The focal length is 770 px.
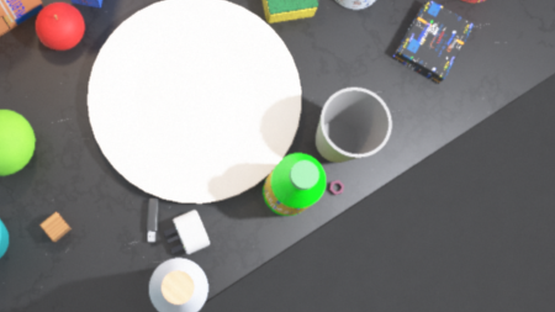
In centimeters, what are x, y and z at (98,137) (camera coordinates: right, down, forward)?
(-21.9, -2.2, 93.0)

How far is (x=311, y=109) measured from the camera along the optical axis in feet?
3.248

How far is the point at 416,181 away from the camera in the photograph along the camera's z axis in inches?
70.40

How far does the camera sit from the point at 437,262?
1.761 meters

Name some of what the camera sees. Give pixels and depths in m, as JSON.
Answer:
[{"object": "cup", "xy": [353, 125], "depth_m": 0.982}, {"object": "bottle", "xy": [178, 289], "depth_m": 0.704}]

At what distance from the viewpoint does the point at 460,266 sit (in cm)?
176.6

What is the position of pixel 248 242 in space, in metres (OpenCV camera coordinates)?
(-0.036, 0.104, 0.950)

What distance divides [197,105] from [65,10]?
20.1cm

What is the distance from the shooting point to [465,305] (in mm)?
1752

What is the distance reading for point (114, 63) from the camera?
37.56 inches

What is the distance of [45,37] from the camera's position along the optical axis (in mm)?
920

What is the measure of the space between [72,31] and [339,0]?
13.63 inches

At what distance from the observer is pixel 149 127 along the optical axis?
3.137 feet
